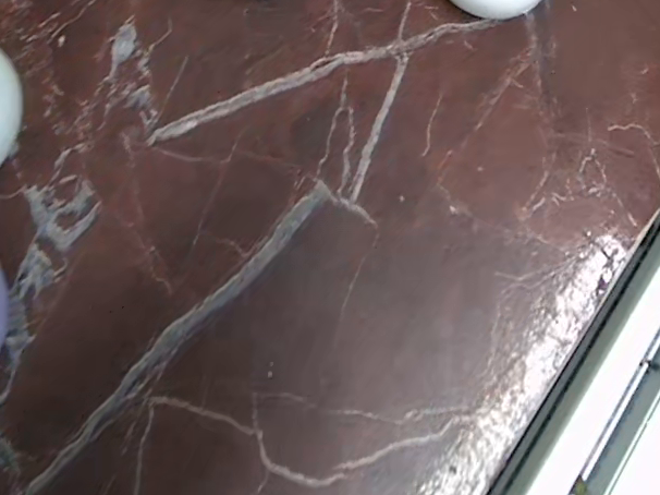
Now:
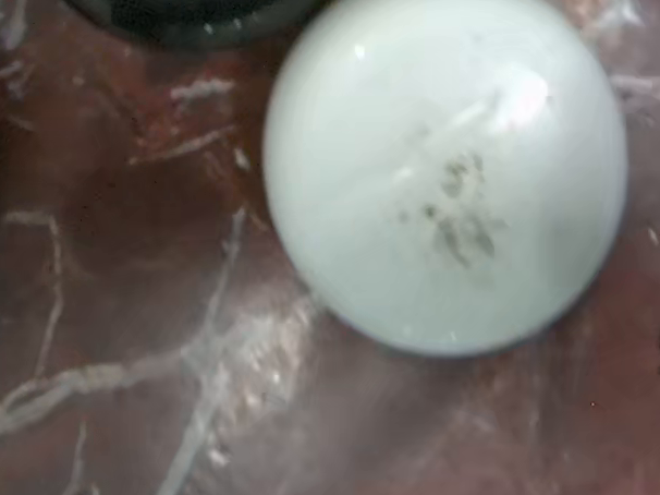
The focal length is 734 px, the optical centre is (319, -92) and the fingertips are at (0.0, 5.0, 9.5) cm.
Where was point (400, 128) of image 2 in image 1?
out of view
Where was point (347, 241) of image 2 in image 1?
out of view
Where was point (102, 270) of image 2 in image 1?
[354, 11]
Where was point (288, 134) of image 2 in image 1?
out of view
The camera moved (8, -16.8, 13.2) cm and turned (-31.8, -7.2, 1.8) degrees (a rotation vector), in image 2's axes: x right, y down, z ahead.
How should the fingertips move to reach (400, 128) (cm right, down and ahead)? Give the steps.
Match in image 1: out of view, so can't triangulate
Depth by eye ~ 9.5 cm
Right of the camera ~ 1.1 cm
Down from the camera ~ 2.7 cm
From the fingertips = (right, down, depth) - fingertips = (1.1, 2.7, 9.5) - (0.0, 5.0, 9.5) = (1.1, -2.3, 0.0) cm
Between the fingers? no
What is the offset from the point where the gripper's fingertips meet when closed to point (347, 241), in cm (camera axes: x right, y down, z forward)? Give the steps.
Match in image 1: out of view, so can't triangulate
Depth by eye ~ 9.6 cm
Right of the camera ~ 0.4 cm
Down from the camera ~ 4.1 cm
From the fingertips = (right, down, depth) - fingertips = (0.4, 4.1, 9.6) - (0.0, 5.0, 9.5) = (0.4, -0.9, 0.1) cm
Between the fingers? maybe
